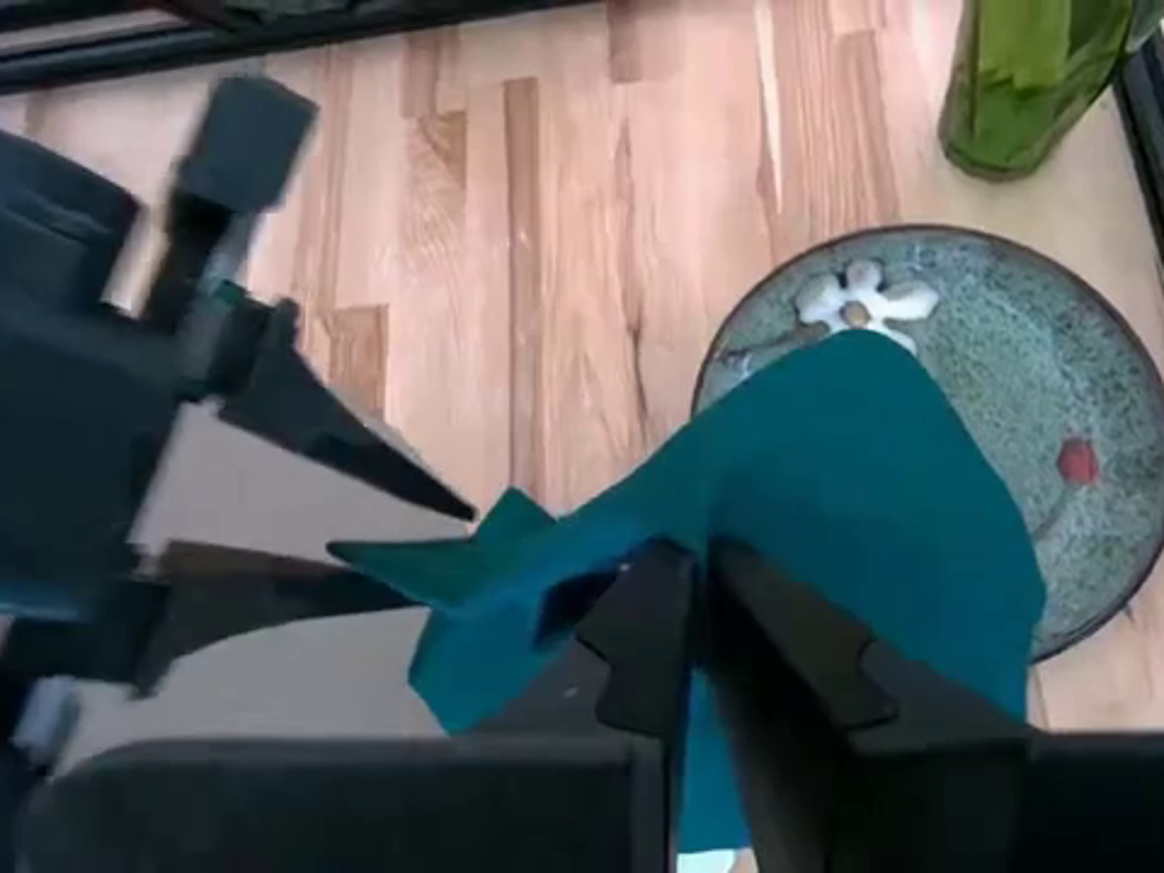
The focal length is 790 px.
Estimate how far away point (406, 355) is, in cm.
43.2
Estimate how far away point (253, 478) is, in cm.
42.3
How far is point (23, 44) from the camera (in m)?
0.53
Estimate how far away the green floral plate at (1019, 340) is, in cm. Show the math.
True size ~ 20.8 cm
Edges: (783, 266), (1162, 545)
Size in pixels = sqrt((1162 - 783)**2 + (545 - 266)**2) = 471 px
Depth = focal length * true size / size in pixels = 790 * 20.8 / 471 = 34.9 cm
